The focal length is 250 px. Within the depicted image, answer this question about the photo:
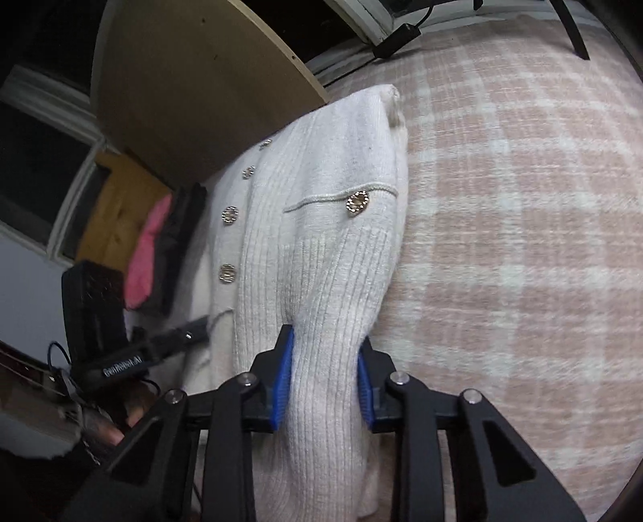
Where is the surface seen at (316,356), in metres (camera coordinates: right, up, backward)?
(-0.002, -0.036, -0.098)

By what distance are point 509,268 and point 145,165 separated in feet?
2.69

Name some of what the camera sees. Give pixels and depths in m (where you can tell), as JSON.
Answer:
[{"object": "pink-and-white checked blanket", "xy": [523, 241], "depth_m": 0.095}, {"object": "tan board", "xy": [193, 80]}]

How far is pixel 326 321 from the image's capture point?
0.338ft

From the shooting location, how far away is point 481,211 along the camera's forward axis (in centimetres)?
11.6

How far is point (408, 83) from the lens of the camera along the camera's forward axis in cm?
18.7

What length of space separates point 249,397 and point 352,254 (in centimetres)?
7.4

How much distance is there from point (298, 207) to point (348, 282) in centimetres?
6.1

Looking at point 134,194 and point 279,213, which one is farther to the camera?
point 134,194

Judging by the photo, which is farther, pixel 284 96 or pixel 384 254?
pixel 284 96

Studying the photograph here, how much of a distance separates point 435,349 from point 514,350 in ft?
0.14

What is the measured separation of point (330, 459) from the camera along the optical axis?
82 millimetres

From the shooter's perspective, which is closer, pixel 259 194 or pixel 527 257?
pixel 527 257

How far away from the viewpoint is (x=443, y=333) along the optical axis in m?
0.11

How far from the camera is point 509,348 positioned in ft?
0.28

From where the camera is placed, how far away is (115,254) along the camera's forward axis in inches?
20.41

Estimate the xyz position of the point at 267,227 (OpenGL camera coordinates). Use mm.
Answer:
(-34, 26, -152)

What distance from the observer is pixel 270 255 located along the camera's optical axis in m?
0.14
